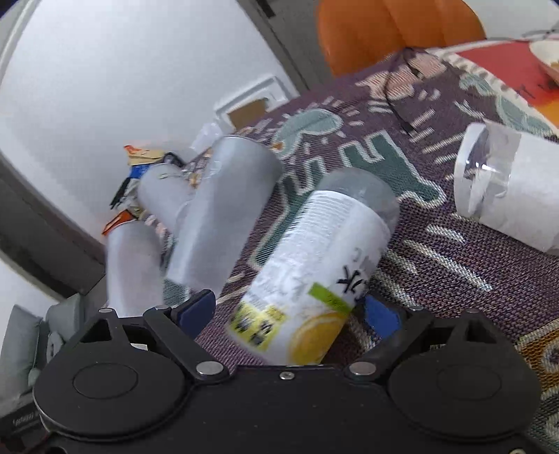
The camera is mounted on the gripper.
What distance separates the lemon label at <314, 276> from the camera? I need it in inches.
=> 5.1 in
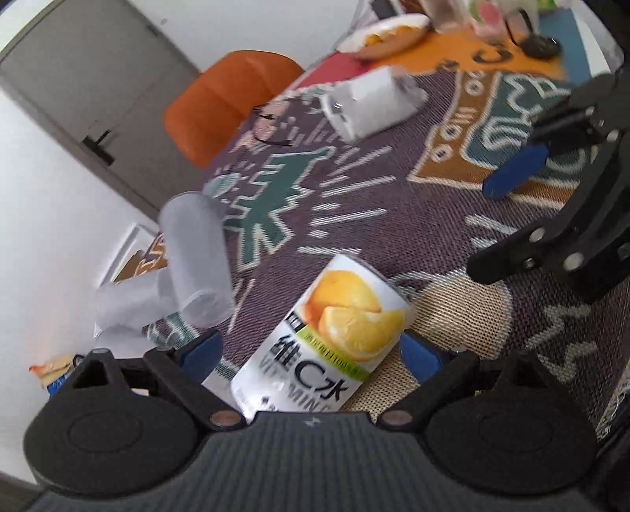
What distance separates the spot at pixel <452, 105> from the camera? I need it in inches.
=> 10.1 in
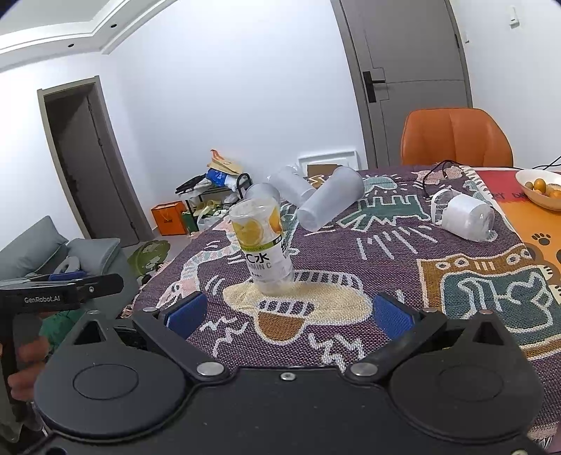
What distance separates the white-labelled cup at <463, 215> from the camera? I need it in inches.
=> 12.9 in
